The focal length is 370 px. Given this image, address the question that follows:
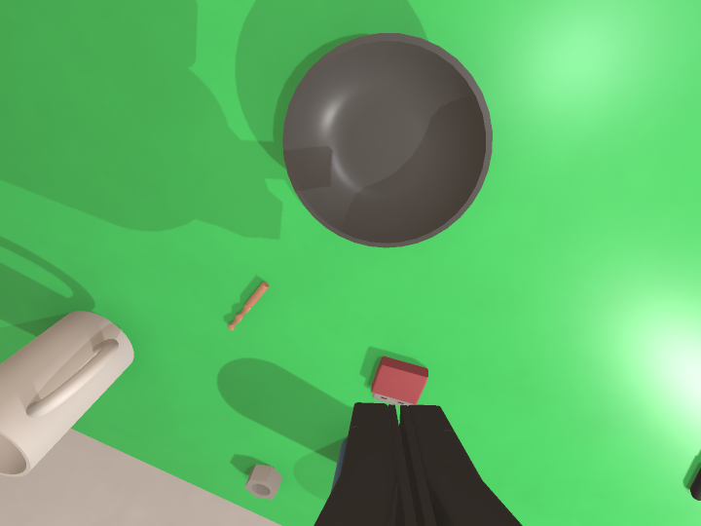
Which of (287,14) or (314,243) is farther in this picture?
(314,243)

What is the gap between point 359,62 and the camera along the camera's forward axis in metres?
0.181

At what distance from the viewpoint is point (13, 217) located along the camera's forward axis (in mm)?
288

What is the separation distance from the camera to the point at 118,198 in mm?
263

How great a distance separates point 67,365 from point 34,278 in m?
0.090

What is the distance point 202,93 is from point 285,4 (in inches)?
2.71

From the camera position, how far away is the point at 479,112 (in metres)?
0.174

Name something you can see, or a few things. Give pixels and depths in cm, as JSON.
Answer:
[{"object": "plug", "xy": [398, 382], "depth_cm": 28.9}, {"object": "mug", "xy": [48, 374], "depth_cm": 27.4}, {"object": "bowl", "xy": [387, 140], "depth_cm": 20.8}, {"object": "nut", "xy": [266, 478], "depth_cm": 38.4}]

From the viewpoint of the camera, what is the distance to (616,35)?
17.1 centimetres

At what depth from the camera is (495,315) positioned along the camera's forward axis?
0.256 metres

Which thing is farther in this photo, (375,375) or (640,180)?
(375,375)

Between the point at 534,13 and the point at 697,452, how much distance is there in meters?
0.337

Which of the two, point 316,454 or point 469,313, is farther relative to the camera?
point 316,454

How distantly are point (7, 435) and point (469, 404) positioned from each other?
1.066 ft

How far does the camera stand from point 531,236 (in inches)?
8.84

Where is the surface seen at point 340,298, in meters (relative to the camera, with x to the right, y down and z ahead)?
(-0.007, 0.026, 0.272)

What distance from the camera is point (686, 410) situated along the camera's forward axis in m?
0.268

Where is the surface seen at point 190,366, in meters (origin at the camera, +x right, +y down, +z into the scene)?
(-0.146, 0.095, 0.339)
